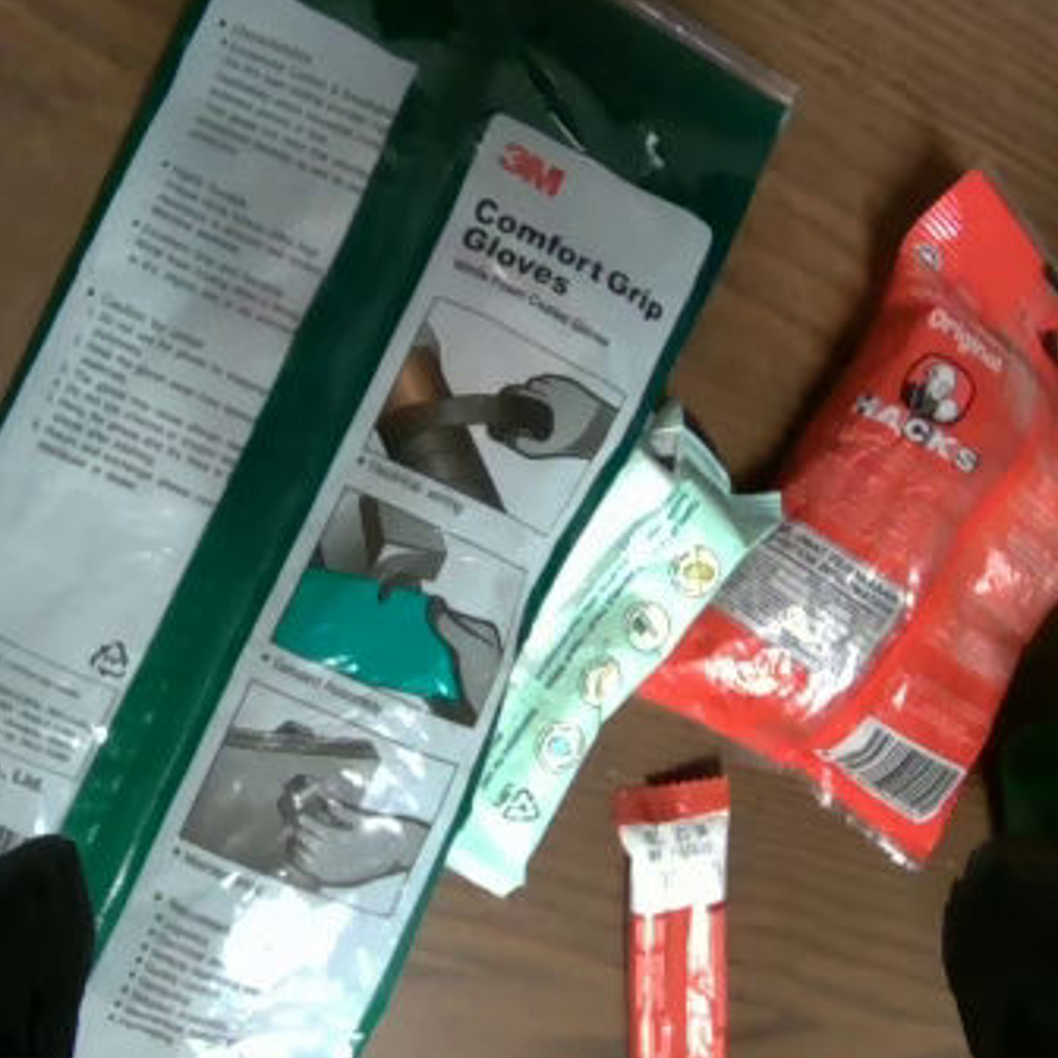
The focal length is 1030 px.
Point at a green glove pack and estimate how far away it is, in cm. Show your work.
Pixel: (388, 278)
Opposite edges: (1, 416), (510, 660)
Size in the image = sqrt((510 - 1)^2 + (660 - 416)^2) = 564 px
True size ≈ 12.6 cm
Depth = focal length * true size / size in the image = 1030 * 12.6 / 564 = 23.0 cm
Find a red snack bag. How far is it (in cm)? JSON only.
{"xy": [968, 473], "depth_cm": 26.2}
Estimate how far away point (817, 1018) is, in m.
0.315
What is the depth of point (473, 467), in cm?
23.1
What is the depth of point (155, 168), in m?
0.231
